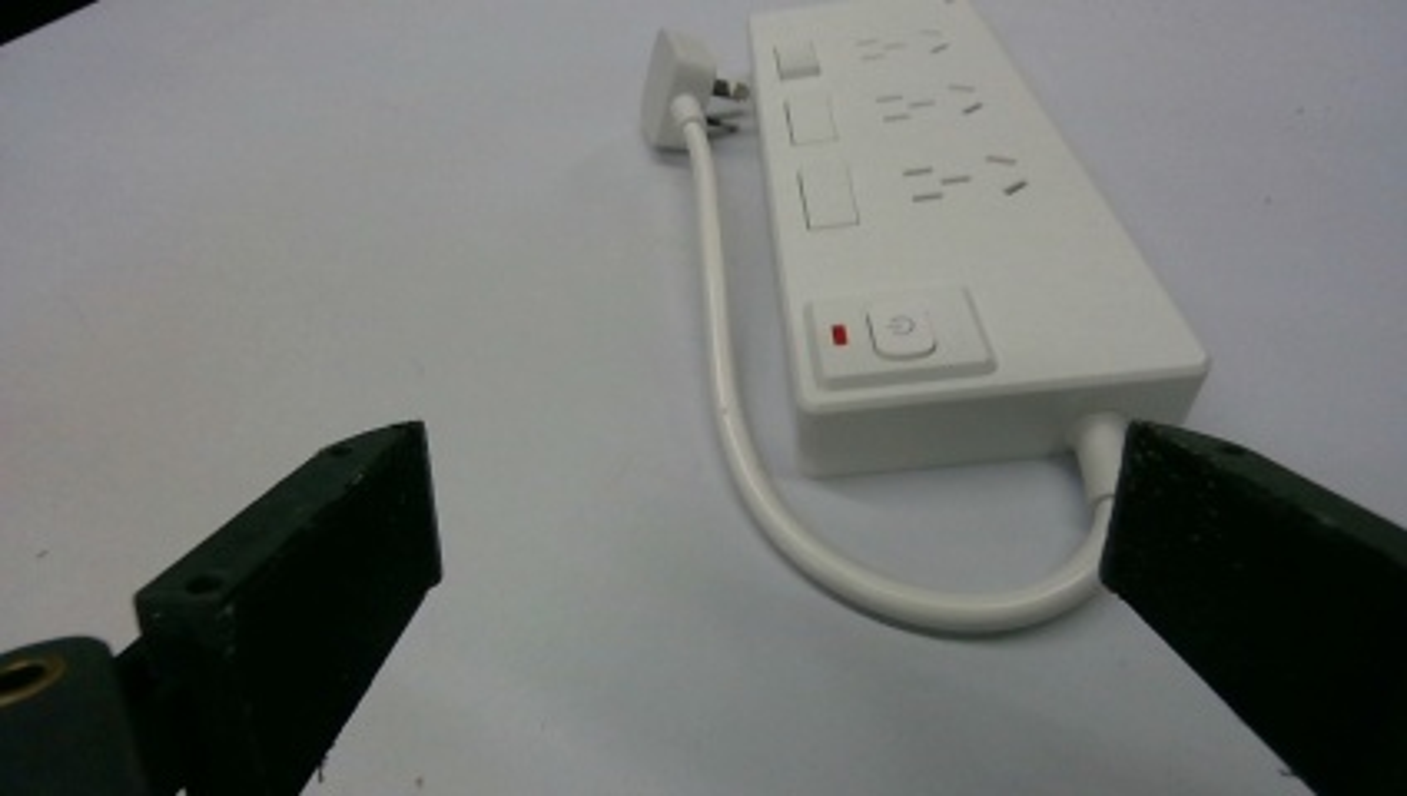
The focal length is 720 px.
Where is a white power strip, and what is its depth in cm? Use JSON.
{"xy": [983, 323], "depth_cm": 16.5}
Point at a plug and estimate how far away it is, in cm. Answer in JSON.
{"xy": [681, 74], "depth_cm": 25.3}
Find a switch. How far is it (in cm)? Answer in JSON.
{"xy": [798, 64], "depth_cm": 25.6}
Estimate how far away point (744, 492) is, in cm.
16.8
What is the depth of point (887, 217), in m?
0.20
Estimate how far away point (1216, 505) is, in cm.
7.7
